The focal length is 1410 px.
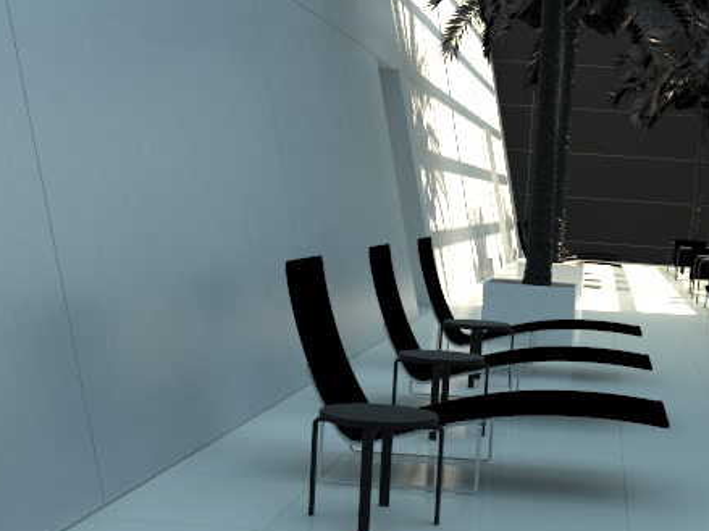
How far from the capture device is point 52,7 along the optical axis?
23.6 ft

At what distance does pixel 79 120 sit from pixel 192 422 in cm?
189

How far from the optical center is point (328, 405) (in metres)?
6.72

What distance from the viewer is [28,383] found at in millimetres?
6103

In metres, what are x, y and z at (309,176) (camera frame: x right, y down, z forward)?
(-0.38, -0.76, 12.53)

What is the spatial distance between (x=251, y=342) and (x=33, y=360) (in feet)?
11.7

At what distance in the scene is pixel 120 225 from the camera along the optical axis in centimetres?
757

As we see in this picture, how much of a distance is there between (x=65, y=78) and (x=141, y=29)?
4.68 feet

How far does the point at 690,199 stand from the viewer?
39.3m

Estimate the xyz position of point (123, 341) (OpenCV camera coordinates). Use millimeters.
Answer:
(-1158, 394, 7304)

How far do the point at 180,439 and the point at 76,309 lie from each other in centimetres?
138

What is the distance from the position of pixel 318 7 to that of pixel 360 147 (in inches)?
68.7

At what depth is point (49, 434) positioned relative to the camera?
244 inches

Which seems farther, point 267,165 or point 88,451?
point 267,165

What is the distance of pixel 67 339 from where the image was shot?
21.6ft

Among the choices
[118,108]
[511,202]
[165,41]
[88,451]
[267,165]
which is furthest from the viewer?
[511,202]

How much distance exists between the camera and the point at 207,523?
252 inches

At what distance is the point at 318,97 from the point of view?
13.6 metres

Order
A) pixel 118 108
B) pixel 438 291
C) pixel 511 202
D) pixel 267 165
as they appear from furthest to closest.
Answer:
pixel 511 202 → pixel 438 291 → pixel 267 165 → pixel 118 108

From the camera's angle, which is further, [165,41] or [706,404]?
[706,404]

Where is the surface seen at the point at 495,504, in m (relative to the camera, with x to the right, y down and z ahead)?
(0.71, 1.21, 7.05)

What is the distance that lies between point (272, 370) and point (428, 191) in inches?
432

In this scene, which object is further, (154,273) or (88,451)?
(154,273)
